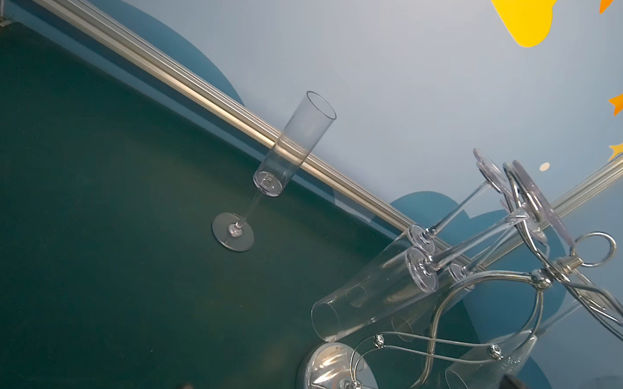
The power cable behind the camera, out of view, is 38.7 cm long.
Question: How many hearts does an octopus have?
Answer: An octopus has three hearts.

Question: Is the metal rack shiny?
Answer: Yes, it is shiny.

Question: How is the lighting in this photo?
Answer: Fairly dim but even.

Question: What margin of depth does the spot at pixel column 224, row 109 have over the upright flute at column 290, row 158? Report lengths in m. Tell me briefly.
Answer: The gap is 0.172 meters.

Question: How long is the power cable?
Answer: The power cable is 38.7 cm long.

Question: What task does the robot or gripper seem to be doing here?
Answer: It seems to be hanging clear stemmed glasses on a metal rack or taking them off it.

